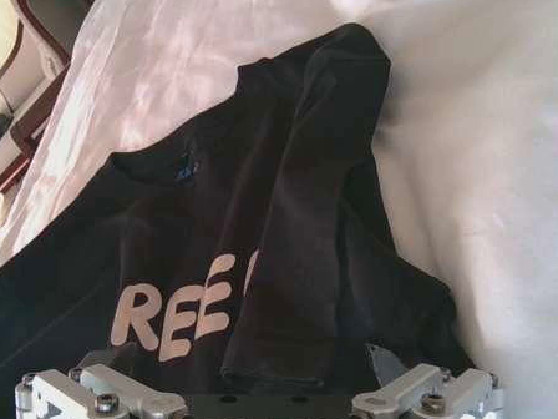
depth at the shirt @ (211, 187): 37.8 centimetres
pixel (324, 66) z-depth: 33.1 centimetres
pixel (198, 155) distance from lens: 40.9 centimetres
